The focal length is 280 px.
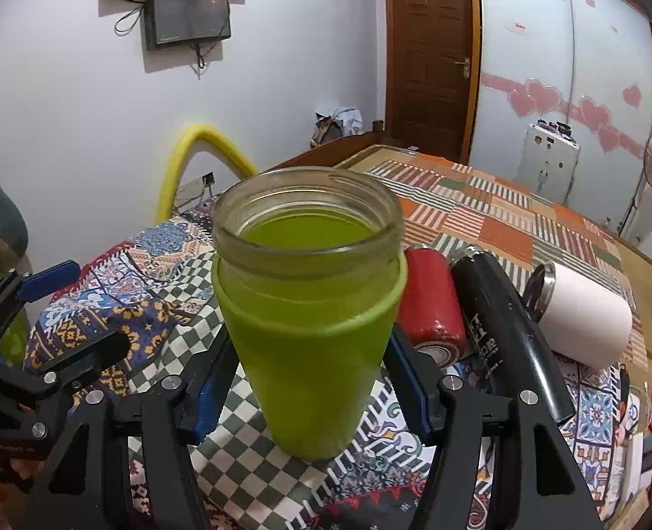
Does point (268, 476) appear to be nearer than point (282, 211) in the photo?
No

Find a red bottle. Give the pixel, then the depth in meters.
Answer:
(430, 304), 0.205 meters

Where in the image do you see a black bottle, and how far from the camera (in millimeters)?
(502, 322), 188 millimeters

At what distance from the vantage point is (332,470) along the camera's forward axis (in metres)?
0.155

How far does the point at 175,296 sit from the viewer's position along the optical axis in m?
0.327

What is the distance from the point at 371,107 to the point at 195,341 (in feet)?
9.082

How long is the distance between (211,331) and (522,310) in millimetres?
279

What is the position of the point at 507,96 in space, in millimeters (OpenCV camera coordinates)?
(1272, -1132, 1334)

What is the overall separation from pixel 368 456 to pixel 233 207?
0.185 meters

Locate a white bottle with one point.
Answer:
(587, 313)

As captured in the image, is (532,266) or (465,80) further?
(465,80)

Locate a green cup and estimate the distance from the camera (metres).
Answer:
(308,322), 0.065 metres

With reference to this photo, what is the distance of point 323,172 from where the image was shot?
9.0cm

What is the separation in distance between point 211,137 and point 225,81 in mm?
305

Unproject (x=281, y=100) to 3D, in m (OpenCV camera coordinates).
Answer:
(-0.255, -0.977, 1.428)

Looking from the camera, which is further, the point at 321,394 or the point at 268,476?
the point at 268,476

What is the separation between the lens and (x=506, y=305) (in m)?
0.196

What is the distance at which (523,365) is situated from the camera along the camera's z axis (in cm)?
15.4

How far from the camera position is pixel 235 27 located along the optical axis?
3.060ft

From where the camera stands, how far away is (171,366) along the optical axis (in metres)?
0.200

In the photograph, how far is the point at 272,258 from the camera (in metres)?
0.058
